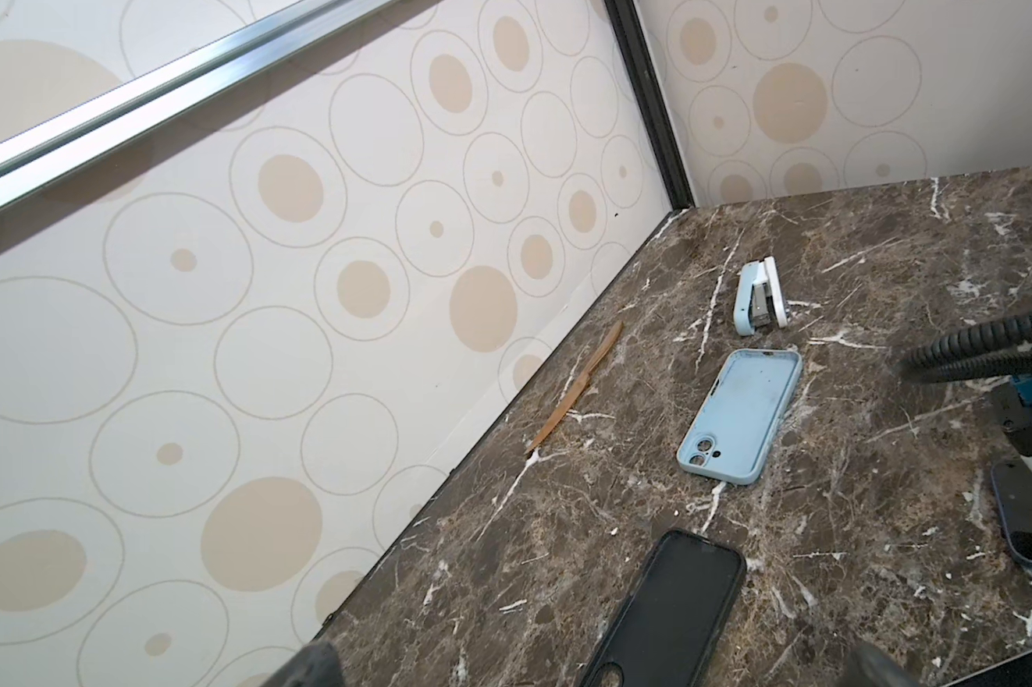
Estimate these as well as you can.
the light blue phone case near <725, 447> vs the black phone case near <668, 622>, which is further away Given the light blue phone case near <725, 447> and the black phone case near <668, 622>, the farther one from the lens is the light blue phone case.
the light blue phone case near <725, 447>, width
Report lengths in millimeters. Width-wise, the light blue phone case near <725, 447> comes in at 74 millimeters.
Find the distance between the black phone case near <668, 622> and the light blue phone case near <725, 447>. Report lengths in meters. A straight line from the black phone case near <668, 622> to the light blue phone case near <725, 447> would be 0.153 meters long.
